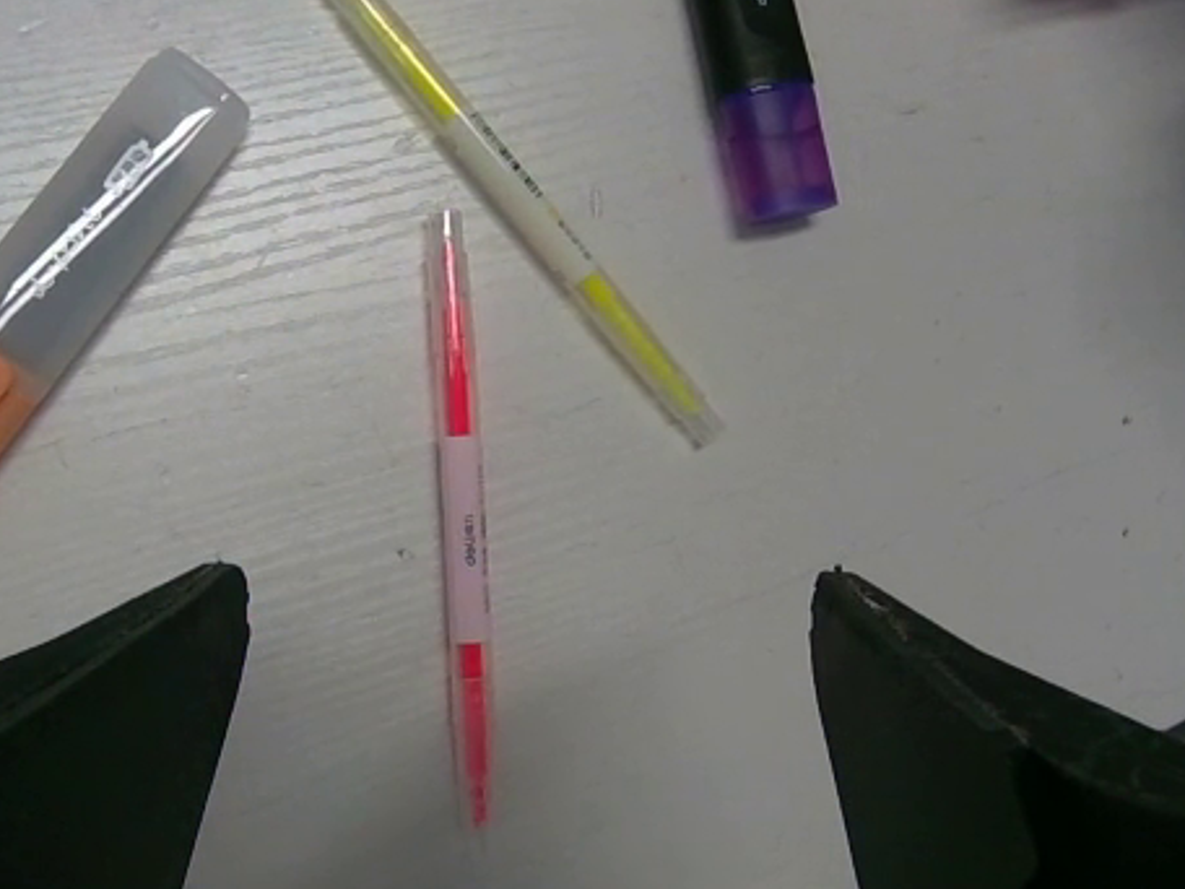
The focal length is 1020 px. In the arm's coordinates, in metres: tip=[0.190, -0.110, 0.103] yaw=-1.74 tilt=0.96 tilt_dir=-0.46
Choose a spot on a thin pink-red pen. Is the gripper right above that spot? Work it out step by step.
Thin pink-red pen: pixel (456, 547)
Spot straight below the gripper: (387, 556)
Gap right in the picture ~ 0.016 m
Gap up in the picture ~ 0.002 m
Picture right, in the arm's axes = (cos(yaw), sin(yaw)) = (cos(-1.74), sin(-1.74)) = (-0.168, -0.986)
Picture up, in the arm's axes = (-sin(yaw), cos(yaw)) = (0.986, -0.168)
Move = gap right * picture right + gap up * picture up = 0.016 * (-0.168, -0.986) + 0.002 * (0.986, -0.168) = (-0.001, -0.016) m
Target = tip + move = (0.190, -0.110) + (-0.001, -0.016) = (0.189, -0.126) m
Distance to move = sqrt((-0.001)**2 + (-0.016)**2) = 0.016 m
Lined up (within 0.02 m)? 0.016 < 0.02, so yes
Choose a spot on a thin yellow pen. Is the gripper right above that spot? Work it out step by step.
Thin yellow pen: pixel (502, 183)
Spot straight below the gripper: (387, 556)
Gap right in the picture ~ 0.026 m
Gap up in the picture ~ 0.088 m
Picture right, in the arm's axes = (cos(yaw), sin(yaw)) = (cos(-1.74), sin(-1.74)) = (-0.168, -0.986)
Picture up, in the arm's axes = (-sin(yaw), cos(yaw)) = (0.986, -0.168)
Move = gap right * picture right + gap up * picture up = 0.026 * (-0.168, -0.986) + 0.088 * (0.986, -0.168) = (0.082, -0.040) m
Target = tip + move = (0.190, -0.110) + (0.082, -0.040) = (0.272, -0.150) m
Distance to move = sqrt(0.082**2 + (-0.040)**2) = 0.091 m
Lined up (within 0.02 m)? 0.091 >= 0.02, so no
